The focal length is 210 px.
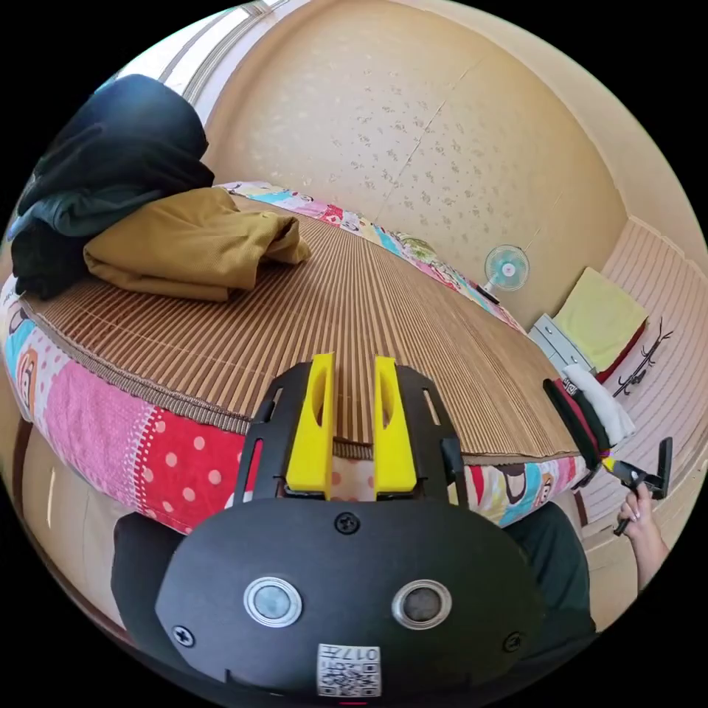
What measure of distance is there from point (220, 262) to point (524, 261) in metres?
2.35

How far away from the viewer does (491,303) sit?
1.68 metres

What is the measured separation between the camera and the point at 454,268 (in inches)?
79.78

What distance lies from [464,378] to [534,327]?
10.107 ft

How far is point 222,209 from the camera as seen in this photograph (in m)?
0.34

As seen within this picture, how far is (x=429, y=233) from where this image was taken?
5.901ft

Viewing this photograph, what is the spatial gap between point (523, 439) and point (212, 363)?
0.57 meters

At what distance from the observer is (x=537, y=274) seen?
1.91m

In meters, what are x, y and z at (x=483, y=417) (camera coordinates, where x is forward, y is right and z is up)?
(0.342, 0.235, -0.103)

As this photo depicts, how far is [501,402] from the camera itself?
420mm

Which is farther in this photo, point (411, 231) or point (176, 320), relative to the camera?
point (411, 231)

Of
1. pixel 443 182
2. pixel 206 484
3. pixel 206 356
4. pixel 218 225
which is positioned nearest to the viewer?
pixel 206 484

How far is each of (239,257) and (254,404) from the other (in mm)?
191

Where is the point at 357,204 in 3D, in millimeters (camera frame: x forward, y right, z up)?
(1639, -11, 1485)

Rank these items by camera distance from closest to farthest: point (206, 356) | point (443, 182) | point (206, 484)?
point (206, 484)
point (206, 356)
point (443, 182)

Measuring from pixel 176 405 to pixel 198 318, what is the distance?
129 millimetres

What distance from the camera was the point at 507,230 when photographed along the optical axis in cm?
164.8

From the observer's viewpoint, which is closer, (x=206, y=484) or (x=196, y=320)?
(x=206, y=484)

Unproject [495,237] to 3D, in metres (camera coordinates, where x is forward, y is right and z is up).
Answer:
(1.728, 1.486, 1.346)

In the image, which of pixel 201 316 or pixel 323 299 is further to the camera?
pixel 323 299

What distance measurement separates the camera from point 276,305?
1.007 feet

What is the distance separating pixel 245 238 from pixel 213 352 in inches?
6.81

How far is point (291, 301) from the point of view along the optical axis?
1.094ft
